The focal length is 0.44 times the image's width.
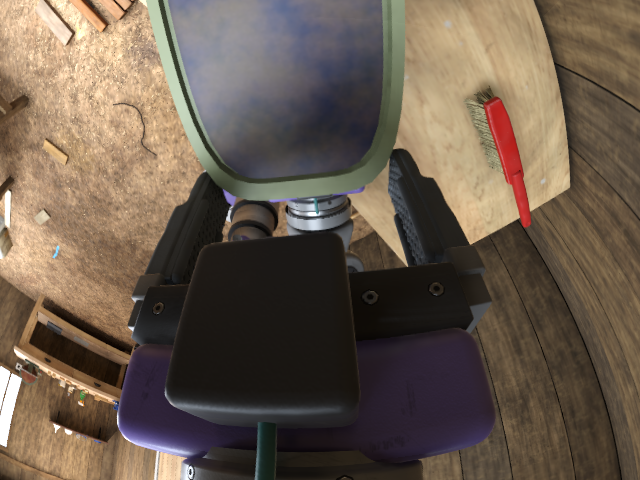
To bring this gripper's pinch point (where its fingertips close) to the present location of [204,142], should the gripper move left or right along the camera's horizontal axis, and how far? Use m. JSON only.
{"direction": "left", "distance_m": 0.047}

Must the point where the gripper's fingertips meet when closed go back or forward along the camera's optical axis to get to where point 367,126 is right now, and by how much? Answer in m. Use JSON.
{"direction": "back", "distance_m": 0.030}

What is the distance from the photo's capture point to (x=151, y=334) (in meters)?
0.067

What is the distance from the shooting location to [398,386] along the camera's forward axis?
52 mm

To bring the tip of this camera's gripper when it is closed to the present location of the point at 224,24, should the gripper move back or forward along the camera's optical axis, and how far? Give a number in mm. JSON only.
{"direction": "back", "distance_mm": 68}

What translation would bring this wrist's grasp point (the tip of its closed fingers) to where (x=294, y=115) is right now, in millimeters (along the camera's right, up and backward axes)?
(-2, 22, 35)

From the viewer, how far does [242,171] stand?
5.49 inches

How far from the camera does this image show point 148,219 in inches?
64.45

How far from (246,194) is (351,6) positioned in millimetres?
106

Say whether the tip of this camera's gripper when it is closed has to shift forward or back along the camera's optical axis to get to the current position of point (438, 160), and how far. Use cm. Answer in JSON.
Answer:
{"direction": "forward", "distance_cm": 28.0}

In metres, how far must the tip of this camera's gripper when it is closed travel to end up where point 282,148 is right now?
0.027

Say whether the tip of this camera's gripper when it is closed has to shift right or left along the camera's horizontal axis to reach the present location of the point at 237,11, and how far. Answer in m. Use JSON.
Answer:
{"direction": "left", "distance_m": 0.023}

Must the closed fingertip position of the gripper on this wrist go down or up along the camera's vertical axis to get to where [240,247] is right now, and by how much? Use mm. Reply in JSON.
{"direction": "down", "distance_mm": 36}

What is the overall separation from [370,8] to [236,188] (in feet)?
0.356

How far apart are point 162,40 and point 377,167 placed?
0.389 ft

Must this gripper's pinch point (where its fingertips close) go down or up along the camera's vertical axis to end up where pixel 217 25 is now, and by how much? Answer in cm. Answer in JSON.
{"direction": "up", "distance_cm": 5.3}

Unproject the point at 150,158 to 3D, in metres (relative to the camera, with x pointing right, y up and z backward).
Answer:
(-0.934, 0.449, -1.324)

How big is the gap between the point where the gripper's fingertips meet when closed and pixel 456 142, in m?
0.366

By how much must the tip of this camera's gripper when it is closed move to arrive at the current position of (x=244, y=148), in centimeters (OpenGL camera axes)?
(-2.8, 1.1, 2.4)

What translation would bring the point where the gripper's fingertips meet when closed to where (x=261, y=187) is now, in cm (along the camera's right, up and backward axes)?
(-2.1, -0.7, 1.0)
